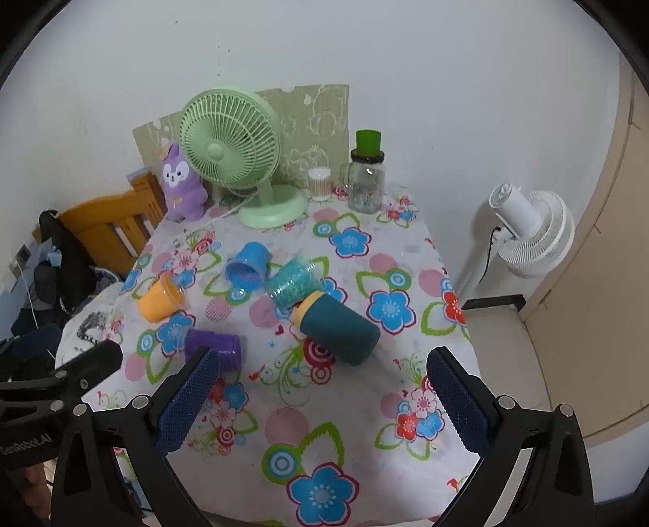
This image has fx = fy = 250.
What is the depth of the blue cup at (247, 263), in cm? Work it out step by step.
True size ≈ 8.8 cm
Edges: (243, 290), (251, 242)
Size in pixels = sqrt((251 - 243)^2 + (290 - 242)^2) = 49 px
Depth = focal length * true size / size in pixels = 250 * 8.8 / 49 = 44.9 cm
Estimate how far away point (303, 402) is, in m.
0.303
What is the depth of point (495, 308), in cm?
118.3
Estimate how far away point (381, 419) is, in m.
0.280
